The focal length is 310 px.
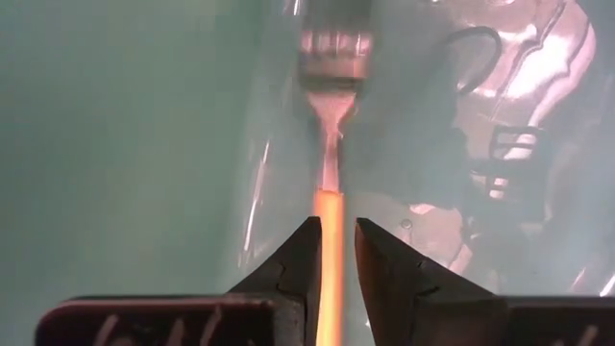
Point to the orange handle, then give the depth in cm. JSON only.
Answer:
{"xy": [330, 239], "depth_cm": 11.4}

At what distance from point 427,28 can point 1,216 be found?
0.816 feet

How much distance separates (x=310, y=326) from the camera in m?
0.064

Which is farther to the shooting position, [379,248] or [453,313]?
[379,248]

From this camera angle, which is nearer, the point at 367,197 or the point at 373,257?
the point at 373,257

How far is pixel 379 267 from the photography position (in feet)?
0.256

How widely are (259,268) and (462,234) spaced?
95 mm

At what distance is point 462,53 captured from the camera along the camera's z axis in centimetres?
11.0

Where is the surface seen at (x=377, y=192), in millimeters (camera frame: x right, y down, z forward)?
(28, 7, 128)

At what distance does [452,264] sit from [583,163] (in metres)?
0.061

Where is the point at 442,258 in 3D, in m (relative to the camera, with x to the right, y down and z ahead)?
(0.057, 0.035, 0.134)

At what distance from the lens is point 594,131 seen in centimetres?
10.6

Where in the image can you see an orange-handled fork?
(330, 144)

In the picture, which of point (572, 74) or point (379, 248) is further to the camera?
point (572, 74)

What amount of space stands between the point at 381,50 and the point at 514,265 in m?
0.101

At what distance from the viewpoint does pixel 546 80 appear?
0.346 ft

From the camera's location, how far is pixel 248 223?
0.146 m

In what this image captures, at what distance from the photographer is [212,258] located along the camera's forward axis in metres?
0.149

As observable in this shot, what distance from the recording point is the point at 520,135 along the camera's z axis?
11.2 cm
